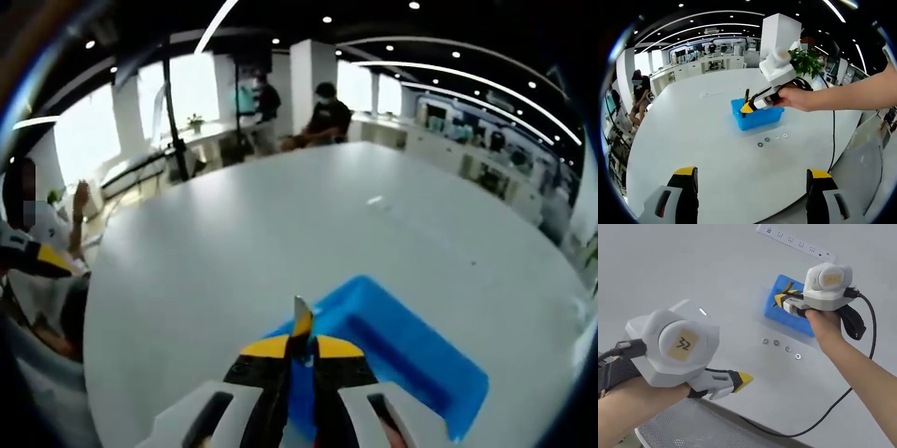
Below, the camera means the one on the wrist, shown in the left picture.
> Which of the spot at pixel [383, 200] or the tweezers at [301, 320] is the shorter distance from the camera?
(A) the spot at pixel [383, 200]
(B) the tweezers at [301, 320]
B
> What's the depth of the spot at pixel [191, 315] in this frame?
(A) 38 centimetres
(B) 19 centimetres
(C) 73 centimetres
B
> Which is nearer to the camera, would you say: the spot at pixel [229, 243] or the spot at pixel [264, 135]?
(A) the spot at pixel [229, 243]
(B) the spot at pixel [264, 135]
A
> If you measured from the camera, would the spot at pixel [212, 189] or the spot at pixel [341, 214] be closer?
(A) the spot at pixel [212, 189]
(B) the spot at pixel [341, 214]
B
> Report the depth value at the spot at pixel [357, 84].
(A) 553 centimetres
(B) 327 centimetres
B
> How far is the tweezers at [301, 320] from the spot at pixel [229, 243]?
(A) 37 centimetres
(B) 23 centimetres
B
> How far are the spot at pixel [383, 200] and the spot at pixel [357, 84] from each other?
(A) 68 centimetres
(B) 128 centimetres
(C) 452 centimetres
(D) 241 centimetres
C
